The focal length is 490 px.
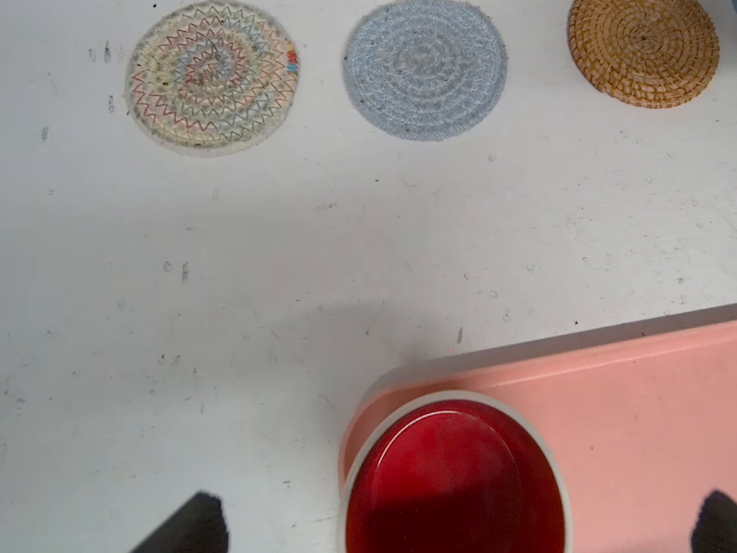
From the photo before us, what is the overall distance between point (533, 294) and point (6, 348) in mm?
285

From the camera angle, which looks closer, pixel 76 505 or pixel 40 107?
pixel 76 505

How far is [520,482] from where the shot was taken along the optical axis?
238 mm

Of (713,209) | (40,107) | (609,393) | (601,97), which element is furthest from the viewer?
(40,107)

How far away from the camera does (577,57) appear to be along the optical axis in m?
0.308

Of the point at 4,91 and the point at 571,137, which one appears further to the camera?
the point at 4,91

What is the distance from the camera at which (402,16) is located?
324mm

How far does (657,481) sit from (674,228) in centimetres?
13.8

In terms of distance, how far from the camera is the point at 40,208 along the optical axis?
1.049 feet

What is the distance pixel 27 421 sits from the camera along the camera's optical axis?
29.1 centimetres

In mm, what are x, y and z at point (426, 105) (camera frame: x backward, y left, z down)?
(-306, -39, -103)

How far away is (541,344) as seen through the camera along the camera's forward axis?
0.271m

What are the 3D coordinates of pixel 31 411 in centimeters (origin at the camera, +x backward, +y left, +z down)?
(-29.2, 16.7, 6.2)

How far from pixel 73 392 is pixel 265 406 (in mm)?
98

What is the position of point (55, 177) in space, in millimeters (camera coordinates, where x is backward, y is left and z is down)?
(-324, 179, -57)

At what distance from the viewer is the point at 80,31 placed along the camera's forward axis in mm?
349

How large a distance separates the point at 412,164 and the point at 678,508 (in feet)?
0.760

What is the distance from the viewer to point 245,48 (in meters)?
0.328

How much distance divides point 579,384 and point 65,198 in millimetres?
311

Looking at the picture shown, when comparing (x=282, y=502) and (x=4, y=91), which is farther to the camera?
(x=4, y=91)

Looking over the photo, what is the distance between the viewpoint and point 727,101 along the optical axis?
29.3 cm

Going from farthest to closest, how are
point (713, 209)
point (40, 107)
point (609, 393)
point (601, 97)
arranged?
point (40, 107) > point (601, 97) > point (713, 209) > point (609, 393)

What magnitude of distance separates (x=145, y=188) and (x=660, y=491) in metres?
0.330
